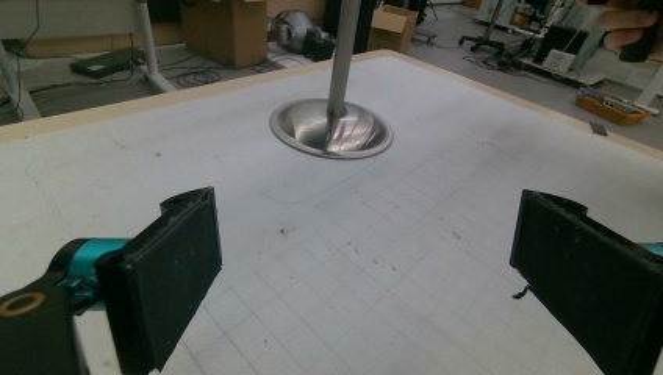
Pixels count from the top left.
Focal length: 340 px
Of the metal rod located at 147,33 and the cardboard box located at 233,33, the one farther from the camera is the cardboard box.
